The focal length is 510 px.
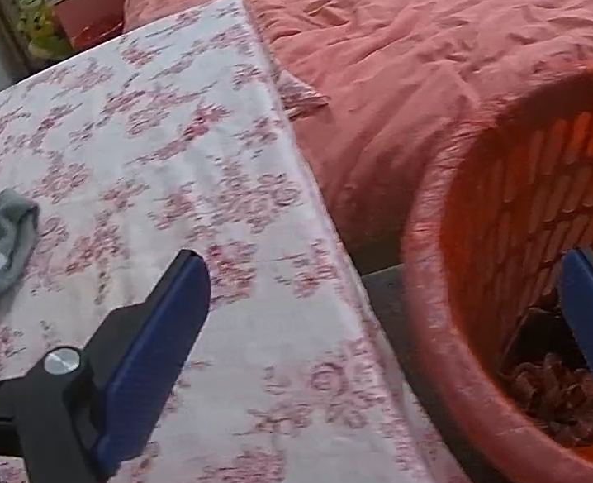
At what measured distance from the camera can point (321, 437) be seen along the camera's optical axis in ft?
0.593

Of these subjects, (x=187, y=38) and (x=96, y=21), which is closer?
(x=187, y=38)

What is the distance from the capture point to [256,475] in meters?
0.178

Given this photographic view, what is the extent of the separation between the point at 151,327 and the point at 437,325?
5.42 inches

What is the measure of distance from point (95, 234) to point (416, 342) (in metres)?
0.194

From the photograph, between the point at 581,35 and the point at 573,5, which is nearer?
the point at 581,35

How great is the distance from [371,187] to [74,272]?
0.456m

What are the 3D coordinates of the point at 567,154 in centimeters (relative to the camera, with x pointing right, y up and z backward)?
(18.5, 5.4, -30.8)

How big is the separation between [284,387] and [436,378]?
6.0cm

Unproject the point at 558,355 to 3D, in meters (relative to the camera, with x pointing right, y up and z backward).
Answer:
(0.207, -0.103, -0.372)

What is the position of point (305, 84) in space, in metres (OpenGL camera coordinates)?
(0.010, 0.219, -0.693)

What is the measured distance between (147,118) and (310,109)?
369mm

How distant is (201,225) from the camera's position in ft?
0.885

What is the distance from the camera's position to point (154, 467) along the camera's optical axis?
0.189 meters

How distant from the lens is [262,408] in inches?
7.68

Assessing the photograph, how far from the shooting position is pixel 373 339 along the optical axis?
8.23 inches

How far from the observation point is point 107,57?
18.15 inches

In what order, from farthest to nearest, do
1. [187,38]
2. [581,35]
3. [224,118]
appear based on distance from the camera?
[581,35], [187,38], [224,118]

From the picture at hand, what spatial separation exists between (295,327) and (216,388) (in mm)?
43

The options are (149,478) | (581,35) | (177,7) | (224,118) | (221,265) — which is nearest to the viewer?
(149,478)

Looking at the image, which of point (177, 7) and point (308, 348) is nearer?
point (308, 348)

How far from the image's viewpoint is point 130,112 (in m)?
0.371

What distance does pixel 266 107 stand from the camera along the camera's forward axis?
1.060 ft
